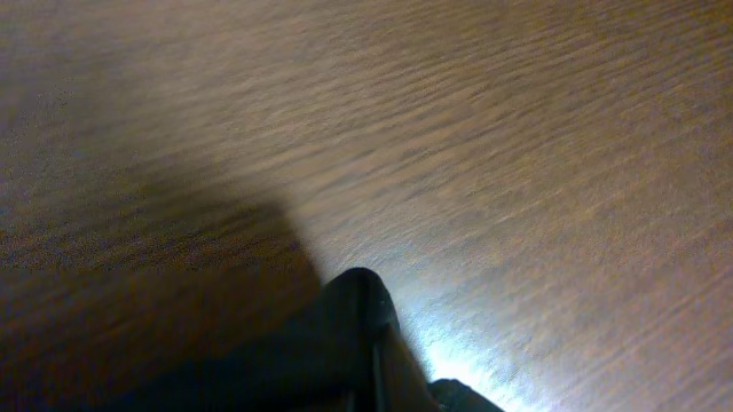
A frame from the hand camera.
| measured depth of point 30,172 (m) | 0.101 |
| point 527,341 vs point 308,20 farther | point 527,341 |
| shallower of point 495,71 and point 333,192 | point 333,192 |
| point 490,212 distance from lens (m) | 0.150 |
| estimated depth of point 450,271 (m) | 0.143 |
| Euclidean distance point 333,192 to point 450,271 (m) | 0.055 |
